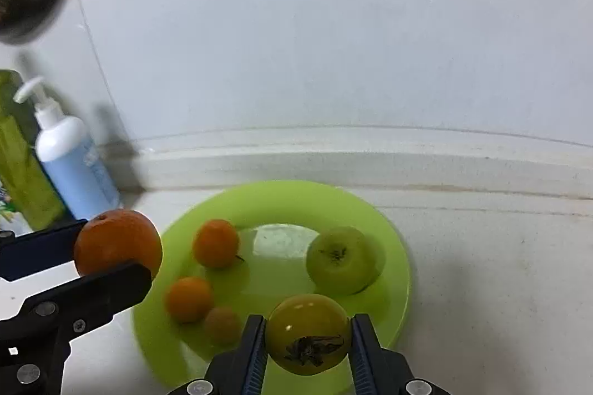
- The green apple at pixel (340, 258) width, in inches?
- 1.9 inches.
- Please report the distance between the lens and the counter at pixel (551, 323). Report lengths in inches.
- 8.6 inches.
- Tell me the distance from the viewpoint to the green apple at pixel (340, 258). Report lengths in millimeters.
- 229 millimeters.
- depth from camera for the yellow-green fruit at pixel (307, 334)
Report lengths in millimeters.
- 109 millimeters.
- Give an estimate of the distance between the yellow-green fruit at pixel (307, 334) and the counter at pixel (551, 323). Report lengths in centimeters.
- 22.9 centimeters.
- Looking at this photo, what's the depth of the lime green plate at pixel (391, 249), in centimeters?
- 26.3 centimeters.
